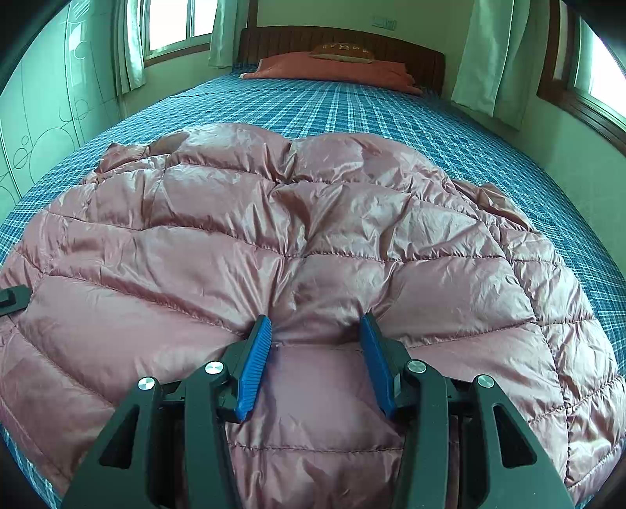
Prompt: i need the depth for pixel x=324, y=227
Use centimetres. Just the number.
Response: 15.3

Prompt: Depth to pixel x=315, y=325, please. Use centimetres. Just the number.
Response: 12.2

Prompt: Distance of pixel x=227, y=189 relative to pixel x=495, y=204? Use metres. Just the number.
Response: 0.269

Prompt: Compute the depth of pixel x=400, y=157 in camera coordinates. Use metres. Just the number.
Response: 0.201

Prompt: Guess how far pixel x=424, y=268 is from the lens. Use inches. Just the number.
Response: 5.5

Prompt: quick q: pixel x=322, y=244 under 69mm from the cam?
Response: no

